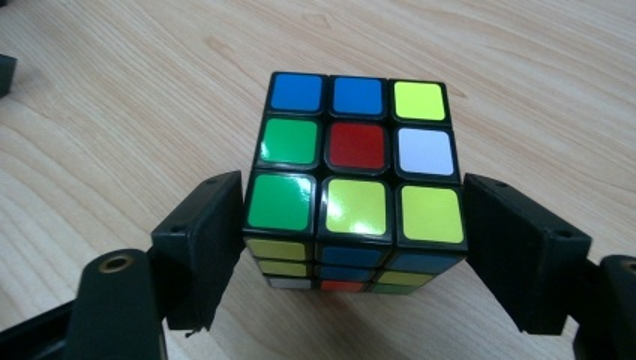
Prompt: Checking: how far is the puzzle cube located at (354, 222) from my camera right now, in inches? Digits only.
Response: 2.8

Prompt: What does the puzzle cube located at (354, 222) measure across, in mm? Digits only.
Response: 48

